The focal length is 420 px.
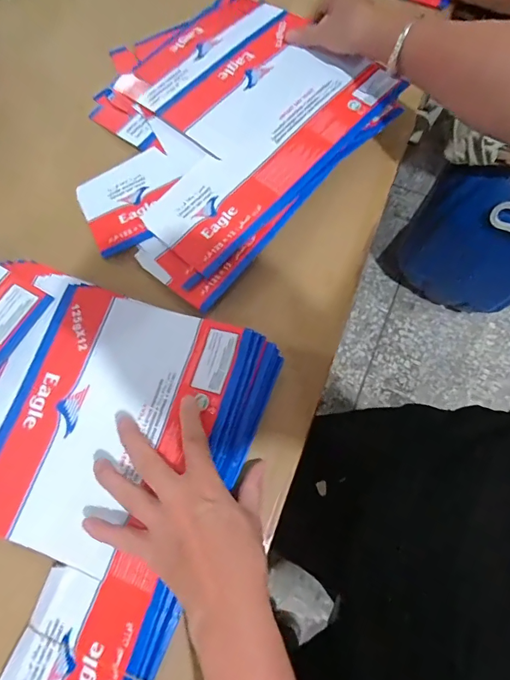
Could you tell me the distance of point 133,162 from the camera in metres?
0.482

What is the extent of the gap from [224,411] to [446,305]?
1.048 metres

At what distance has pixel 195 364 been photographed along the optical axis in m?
0.387

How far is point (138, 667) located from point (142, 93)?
1.920ft

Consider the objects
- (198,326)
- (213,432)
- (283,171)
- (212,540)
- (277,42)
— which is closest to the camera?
(212,540)

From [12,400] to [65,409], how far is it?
5.6 centimetres

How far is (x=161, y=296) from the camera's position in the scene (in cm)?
43.2

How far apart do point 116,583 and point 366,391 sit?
93.1 centimetres

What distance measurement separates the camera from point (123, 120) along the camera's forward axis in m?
0.512

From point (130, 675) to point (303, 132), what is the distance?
1.726ft

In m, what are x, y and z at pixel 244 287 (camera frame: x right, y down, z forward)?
(-0.011, -0.057, 0.442)

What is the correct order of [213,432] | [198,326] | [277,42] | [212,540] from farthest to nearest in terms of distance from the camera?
[277,42] > [198,326] > [213,432] > [212,540]

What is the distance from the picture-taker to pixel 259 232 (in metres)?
0.441

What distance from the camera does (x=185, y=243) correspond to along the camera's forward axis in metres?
0.440

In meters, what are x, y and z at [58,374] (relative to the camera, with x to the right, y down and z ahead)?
(-0.191, 0.033, 0.408)

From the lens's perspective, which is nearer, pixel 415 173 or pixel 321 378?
pixel 321 378

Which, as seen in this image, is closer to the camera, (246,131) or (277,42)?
(246,131)

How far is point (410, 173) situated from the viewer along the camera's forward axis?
4.556 feet

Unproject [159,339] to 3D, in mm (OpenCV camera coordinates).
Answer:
(-93, -1, 407)

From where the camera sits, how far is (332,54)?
0.500m

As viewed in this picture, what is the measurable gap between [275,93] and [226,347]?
1.063 feet

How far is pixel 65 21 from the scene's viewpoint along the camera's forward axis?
598mm

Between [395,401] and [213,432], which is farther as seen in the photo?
[395,401]
